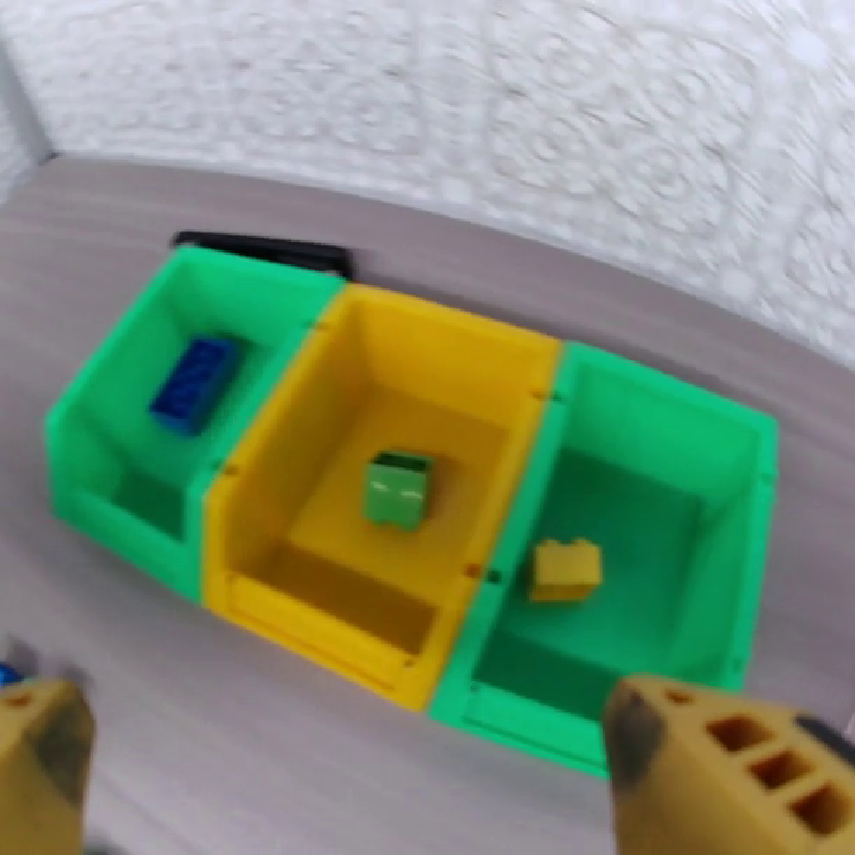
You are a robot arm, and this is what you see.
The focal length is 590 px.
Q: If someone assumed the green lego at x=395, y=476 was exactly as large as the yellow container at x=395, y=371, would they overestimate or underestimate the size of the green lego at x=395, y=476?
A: overestimate
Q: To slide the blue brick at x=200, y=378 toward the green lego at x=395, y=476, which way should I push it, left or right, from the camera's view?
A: right
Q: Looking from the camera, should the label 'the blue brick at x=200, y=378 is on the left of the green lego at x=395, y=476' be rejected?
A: no
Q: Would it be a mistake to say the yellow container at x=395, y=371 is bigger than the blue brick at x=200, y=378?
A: no
